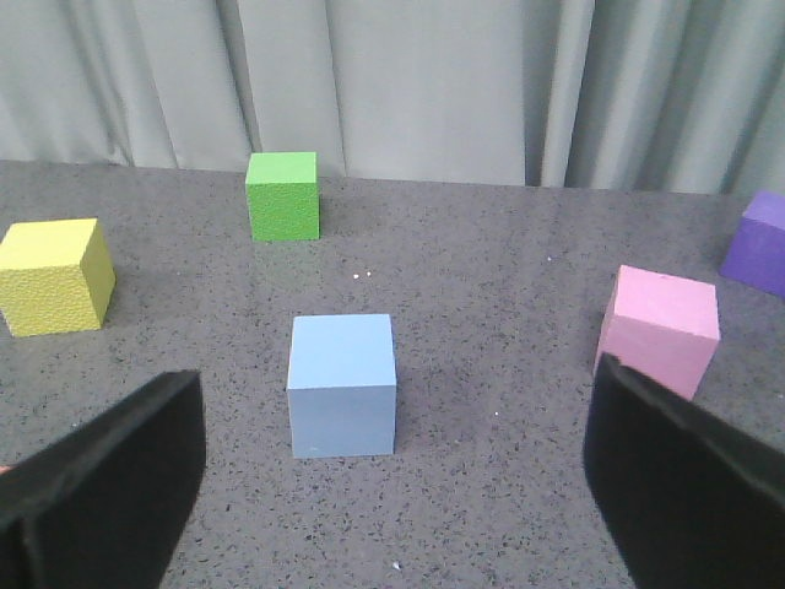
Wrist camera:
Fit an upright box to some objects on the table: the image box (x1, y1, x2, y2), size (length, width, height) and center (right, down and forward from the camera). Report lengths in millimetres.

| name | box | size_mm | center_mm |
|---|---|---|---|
| light blue box | [287, 314, 396, 458] | [59, 58, 61] | [-30, 57, 371] |

